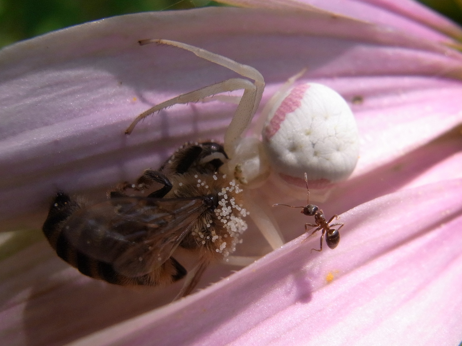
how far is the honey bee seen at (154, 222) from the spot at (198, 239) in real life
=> Estimated: 5 millimetres.
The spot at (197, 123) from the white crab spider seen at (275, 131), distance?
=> Around 6 millimetres, point to point.
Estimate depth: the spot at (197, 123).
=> I'd estimate 48 millimetres.
